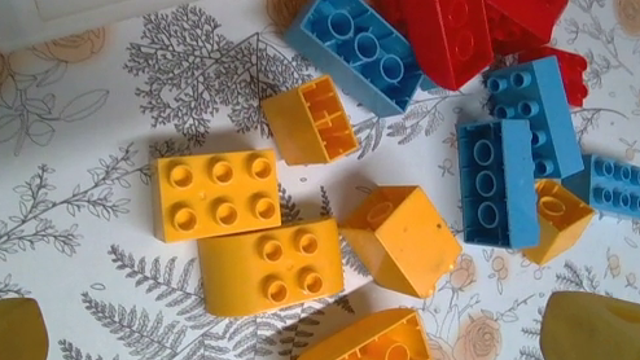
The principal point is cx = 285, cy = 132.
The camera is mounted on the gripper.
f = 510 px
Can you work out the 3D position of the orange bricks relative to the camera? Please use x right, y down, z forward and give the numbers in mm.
(-12, 41, 201)
